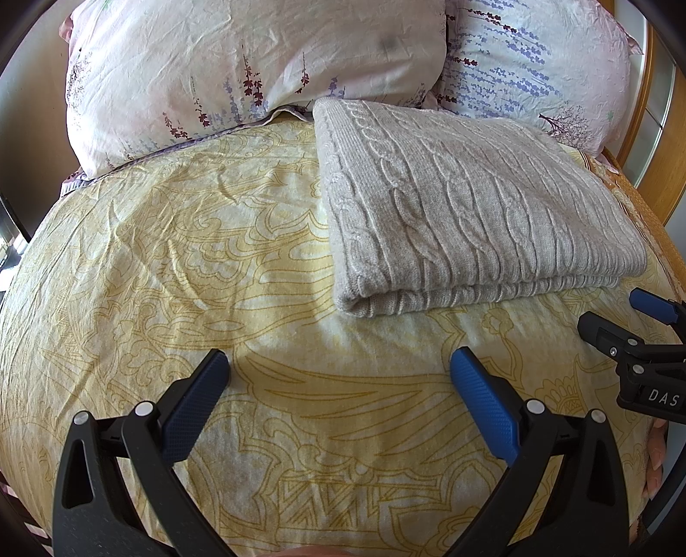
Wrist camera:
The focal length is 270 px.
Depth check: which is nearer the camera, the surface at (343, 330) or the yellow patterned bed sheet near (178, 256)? surface at (343, 330)
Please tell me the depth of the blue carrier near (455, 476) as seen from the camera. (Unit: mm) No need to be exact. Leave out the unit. not in frame
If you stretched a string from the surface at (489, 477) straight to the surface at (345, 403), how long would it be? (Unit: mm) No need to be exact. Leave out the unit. 74
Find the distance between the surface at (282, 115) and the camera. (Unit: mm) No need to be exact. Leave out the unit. 283
